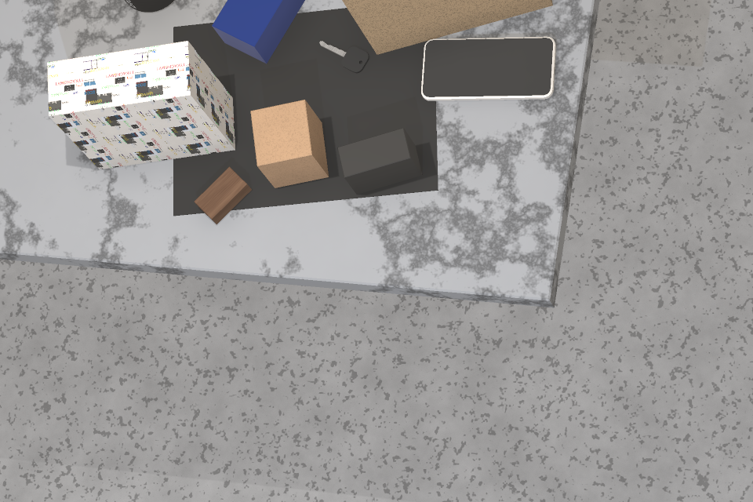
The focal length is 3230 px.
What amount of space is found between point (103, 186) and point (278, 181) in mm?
207

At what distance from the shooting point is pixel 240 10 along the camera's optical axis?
11.577ft

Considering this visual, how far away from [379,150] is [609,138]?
821 mm

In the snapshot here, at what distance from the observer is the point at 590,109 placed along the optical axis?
13.830 ft

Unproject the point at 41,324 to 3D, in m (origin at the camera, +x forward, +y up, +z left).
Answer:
(4.304, -0.098, 0.446)

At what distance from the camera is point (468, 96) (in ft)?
11.428

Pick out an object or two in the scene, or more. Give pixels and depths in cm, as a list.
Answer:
- box (289, 143): 344.2 cm
- key (350, 57): 353.5 cm

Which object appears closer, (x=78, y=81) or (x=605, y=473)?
(x=78, y=81)

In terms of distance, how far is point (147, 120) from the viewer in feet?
11.276

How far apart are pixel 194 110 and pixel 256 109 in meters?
0.141

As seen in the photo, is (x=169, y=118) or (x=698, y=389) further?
(x=698, y=389)

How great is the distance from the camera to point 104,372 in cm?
426.1

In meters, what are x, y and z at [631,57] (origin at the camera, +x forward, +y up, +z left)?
(4.224, 0.253, -0.334)

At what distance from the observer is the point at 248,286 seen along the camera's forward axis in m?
4.251

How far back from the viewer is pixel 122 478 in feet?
13.813

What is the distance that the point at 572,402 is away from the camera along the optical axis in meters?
4.099

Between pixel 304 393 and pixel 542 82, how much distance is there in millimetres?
851
